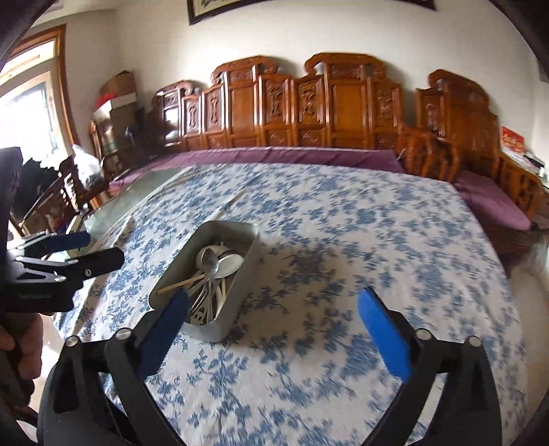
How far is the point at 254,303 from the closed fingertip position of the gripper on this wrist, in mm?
192

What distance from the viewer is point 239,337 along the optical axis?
0.26 meters

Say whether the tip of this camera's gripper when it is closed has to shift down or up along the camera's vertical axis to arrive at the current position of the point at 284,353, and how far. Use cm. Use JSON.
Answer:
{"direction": "down", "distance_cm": 11.9}

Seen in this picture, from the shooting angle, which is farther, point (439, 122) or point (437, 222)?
point (439, 122)

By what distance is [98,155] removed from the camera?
132.5 cm

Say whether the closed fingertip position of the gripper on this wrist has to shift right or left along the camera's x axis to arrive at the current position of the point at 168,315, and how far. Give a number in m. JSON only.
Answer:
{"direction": "left", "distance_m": 0.053}

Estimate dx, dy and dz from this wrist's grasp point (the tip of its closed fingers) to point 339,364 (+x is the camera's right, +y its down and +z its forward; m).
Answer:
(0.081, 0.128, 0.086)

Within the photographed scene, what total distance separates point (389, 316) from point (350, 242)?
1.039 ft

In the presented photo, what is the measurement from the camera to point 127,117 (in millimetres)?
1425

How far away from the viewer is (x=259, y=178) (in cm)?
64.9

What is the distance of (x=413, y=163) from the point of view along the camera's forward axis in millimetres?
788

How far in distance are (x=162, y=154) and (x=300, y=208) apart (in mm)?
1706

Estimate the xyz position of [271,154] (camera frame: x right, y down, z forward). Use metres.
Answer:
(-0.010, -0.447, 1.172)

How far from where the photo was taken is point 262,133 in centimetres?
131.7

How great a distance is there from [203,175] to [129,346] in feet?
2.47

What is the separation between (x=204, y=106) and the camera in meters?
1.36

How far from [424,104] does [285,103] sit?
35.79 inches

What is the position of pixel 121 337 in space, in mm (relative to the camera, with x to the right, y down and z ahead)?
(-63, 44, 63)

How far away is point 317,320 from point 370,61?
54.68 inches

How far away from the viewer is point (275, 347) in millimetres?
247

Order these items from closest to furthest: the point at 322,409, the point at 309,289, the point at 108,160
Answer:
the point at 322,409, the point at 309,289, the point at 108,160

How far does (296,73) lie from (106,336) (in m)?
1.56

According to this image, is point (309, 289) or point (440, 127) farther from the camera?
point (440, 127)

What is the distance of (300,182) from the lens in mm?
605

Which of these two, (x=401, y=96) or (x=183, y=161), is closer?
(x=401, y=96)

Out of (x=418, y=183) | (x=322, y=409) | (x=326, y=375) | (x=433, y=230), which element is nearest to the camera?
(x=322, y=409)

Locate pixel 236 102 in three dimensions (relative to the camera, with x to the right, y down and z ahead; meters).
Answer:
(-0.262, -0.909, 1.277)
